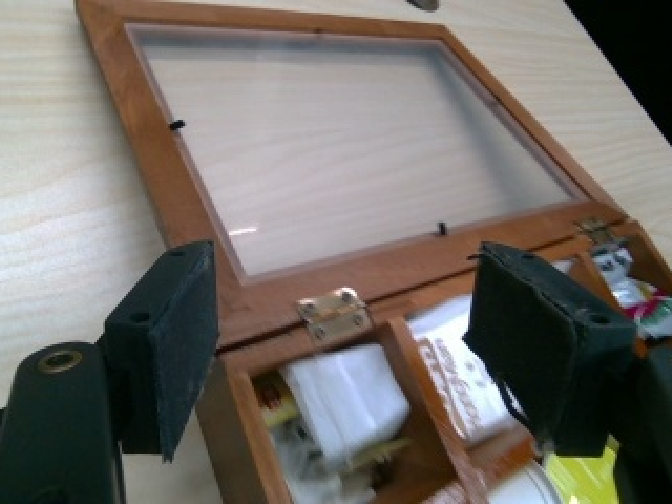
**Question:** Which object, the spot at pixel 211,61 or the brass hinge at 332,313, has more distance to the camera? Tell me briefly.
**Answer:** The spot at pixel 211,61, I'd say.

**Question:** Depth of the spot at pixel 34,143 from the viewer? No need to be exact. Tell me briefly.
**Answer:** It's roughly 7 inches from the lens.

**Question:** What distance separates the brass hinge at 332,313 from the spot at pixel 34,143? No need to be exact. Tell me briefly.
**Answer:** It comes to 6 inches.

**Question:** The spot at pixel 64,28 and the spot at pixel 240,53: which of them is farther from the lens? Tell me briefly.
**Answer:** The spot at pixel 240,53, I'd say.

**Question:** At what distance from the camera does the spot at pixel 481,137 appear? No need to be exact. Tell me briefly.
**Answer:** It's roughly 13 inches from the lens.

